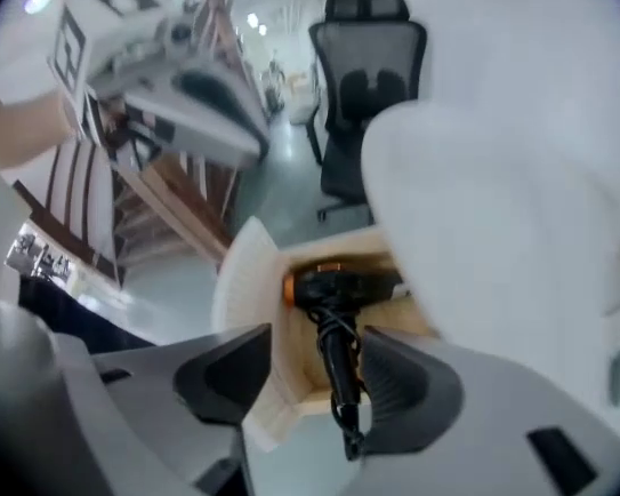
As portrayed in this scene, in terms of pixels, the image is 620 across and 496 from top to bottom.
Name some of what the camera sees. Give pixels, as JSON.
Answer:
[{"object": "cord", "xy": [355, 438]}, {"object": "open drawer", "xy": [284, 338]}]

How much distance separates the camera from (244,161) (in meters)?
0.114

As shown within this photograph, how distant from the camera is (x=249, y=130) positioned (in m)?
0.119

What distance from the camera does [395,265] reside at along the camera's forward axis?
0.304 meters

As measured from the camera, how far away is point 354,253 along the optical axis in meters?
0.288

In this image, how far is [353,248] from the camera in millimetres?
281

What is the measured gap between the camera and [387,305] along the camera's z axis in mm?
283

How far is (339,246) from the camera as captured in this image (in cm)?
27.9
